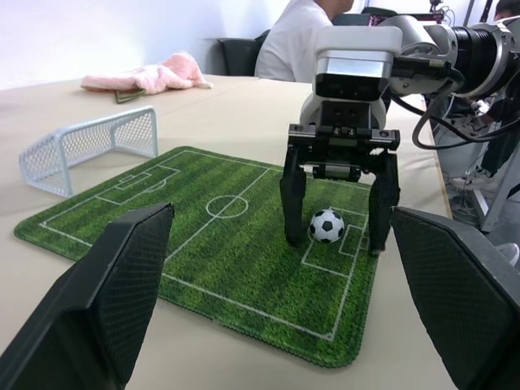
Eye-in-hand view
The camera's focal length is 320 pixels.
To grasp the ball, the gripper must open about two centimetres.
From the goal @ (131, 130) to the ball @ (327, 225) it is twenty-seven centimetres.
